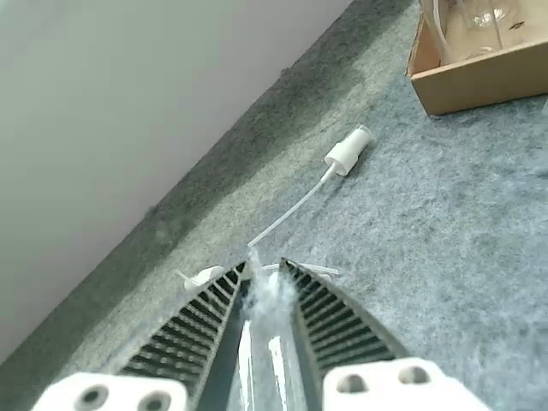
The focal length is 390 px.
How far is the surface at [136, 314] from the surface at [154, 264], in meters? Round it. 0.06 meters
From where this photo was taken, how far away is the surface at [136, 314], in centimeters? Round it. 38 centimeters
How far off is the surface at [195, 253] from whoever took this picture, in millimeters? 381 millimeters
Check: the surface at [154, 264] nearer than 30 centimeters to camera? no
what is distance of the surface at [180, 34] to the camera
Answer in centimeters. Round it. 42 centimeters
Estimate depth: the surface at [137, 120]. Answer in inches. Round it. 17 inches
